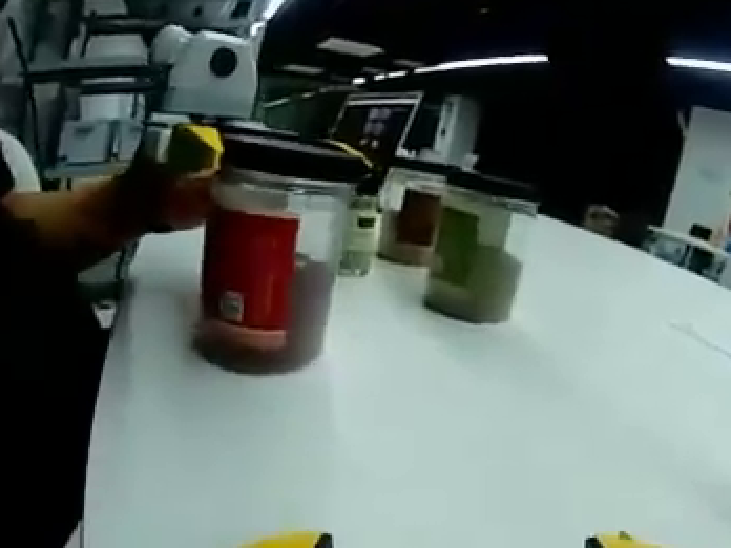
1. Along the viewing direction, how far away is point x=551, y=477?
17.9 centimetres.
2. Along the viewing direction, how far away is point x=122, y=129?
208.9 centimetres.
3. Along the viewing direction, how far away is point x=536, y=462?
18.9 centimetres.
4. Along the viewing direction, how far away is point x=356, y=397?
23.4 centimetres.
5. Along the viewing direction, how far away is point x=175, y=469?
16.3 centimetres.
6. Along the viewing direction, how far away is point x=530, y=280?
53.1 centimetres.
